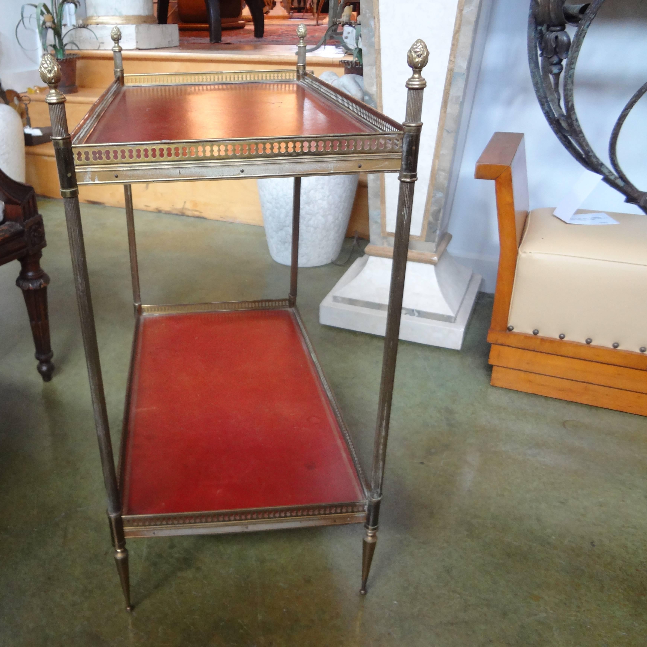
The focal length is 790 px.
Q1. narrower than 0.2 m, the textured white vase seen at (312,216)?
A1. no

Q2. narrower than 0.2 m, the paper tag seen at (579,199)?
A2. yes

Q3. Range to the brass corner post seen at (86,310) (m)?
A3. 0.97 m

Q4. Where along the depth axis is the textured white vase seen at (312,216), counting from the camera (m)?
A4. 2.05 m

Q5. From end to end, how long is the brass corner post seen at (86,310) (m)?
A5. 0.67 m

Q6. Actual length of the tapered brass foot seen at (367,557), please. (Unit: m)
A6. 0.09 m

